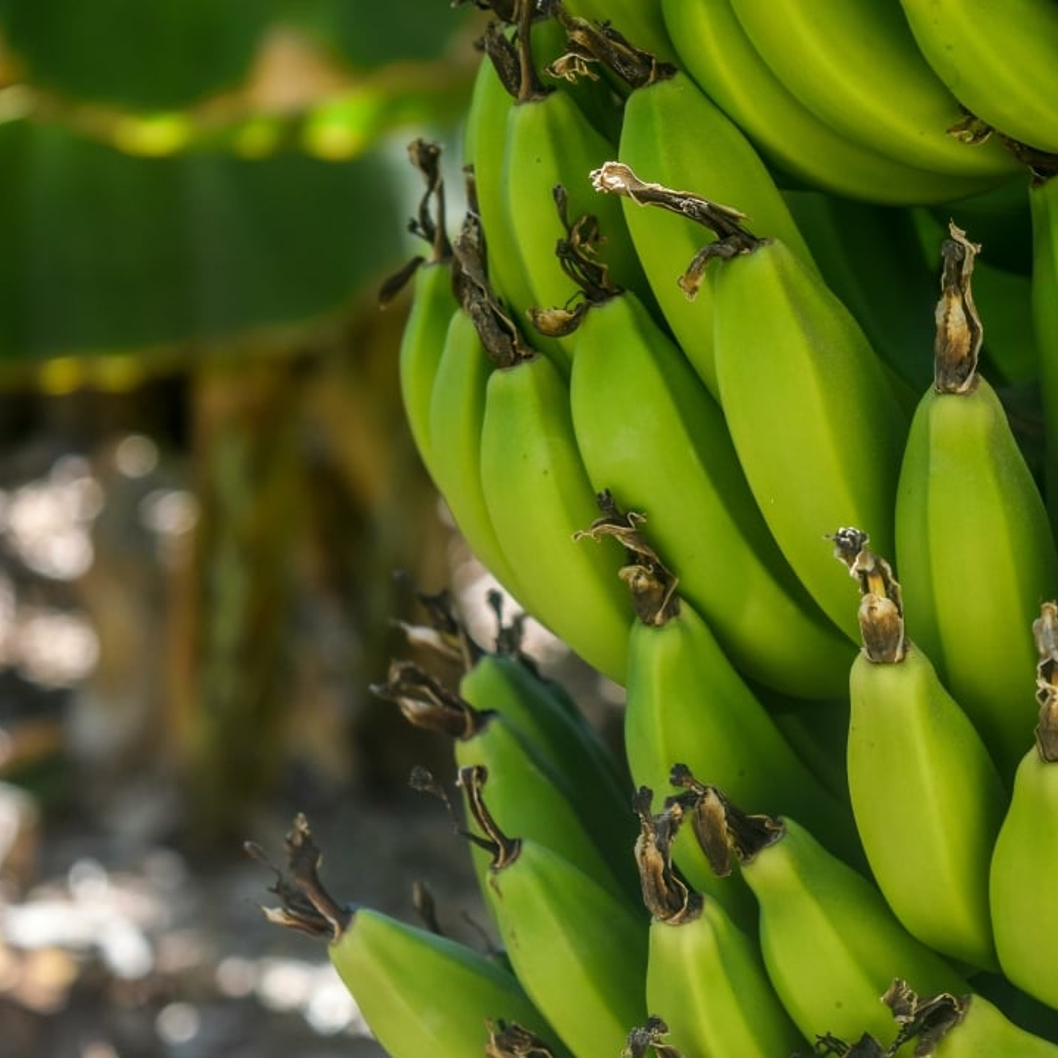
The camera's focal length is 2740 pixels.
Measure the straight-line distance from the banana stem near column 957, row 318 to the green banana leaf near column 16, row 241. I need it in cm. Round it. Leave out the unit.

139

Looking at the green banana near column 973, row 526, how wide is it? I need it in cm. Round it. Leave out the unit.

3

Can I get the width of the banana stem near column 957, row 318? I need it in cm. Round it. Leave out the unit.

1

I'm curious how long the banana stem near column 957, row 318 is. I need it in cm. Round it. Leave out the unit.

4

